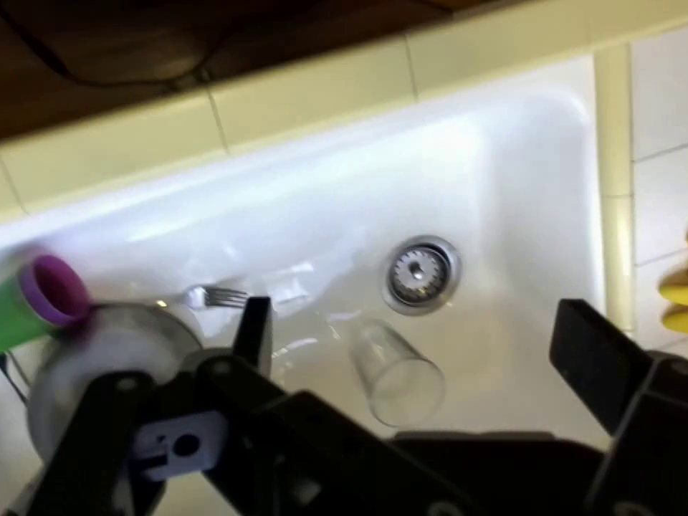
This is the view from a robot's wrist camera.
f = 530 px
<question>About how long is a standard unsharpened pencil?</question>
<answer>About 19 centimetres</answer>
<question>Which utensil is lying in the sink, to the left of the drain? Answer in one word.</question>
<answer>Fork</answer>
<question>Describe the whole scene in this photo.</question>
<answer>A robot gripper with black fingers is held over a white sink with a metal drain. A clear cup lies in the sink, with a fork, a round metal dish or lid, and a green and purple cup toward the left. Pale tiles surround the sink, and there is a dark wooden surface at the top left.</answer>
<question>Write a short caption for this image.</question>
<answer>A black gripper reaches over a white kitchen sink holding a few dishes.</answer>
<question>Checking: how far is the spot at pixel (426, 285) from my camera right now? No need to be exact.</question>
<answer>Roughly 71 cm.</answer>
